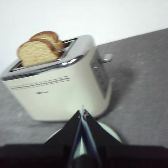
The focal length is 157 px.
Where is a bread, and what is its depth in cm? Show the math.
Position in the image: (35, 52)
Endpoints: (34, 39), (41, 62)
Span in the image = √((41 - 34)² + (62 - 39)²) = 24 px
Actual span ≈ 5.2 cm
Depth = focal length × actual span / span in the image = 157 × 5.2 / 24 = 34.0 cm
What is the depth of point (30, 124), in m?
0.499
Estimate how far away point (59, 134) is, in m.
0.088
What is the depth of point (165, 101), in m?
0.374
